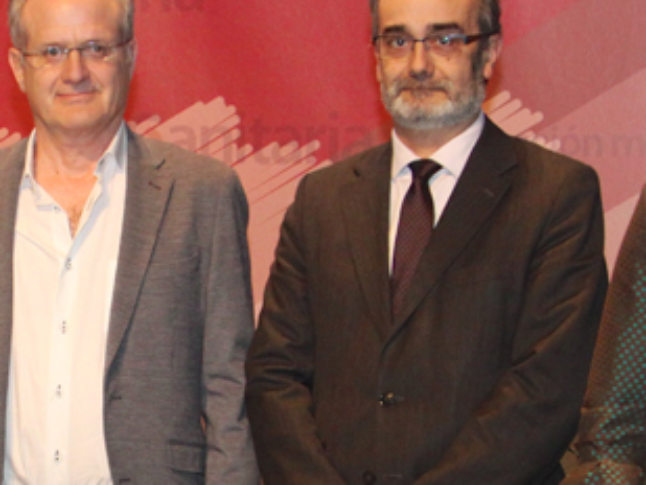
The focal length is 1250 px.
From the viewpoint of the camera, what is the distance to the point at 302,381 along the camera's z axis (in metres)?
2.54

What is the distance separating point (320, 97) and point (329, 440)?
1.73 meters

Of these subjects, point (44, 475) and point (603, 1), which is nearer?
point (44, 475)

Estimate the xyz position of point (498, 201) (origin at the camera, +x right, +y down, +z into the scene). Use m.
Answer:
(0.33, -0.08, 2.53)

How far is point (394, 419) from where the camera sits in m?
2.43

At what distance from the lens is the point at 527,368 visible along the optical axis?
7.93 ft

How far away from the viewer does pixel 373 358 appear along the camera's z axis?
8.07 ft

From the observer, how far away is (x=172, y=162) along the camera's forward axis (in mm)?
2628

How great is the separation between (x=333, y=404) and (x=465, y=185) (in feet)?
1.64

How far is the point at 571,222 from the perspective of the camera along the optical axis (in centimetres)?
252

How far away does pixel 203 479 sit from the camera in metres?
2.54

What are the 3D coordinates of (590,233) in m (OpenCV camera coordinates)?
(0.50, -0.02, 2.53)

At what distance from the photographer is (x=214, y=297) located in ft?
8.35

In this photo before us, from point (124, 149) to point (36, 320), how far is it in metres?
0.42

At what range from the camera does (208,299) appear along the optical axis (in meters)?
2.55

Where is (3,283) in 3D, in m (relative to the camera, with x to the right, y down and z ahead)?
(-0.65, 0.08, 2.50)

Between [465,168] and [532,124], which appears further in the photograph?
[532,124]

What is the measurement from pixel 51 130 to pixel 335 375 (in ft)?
2.56

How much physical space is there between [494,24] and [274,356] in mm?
819

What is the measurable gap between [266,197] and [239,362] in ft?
4.85

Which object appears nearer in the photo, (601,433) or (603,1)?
(601,433)
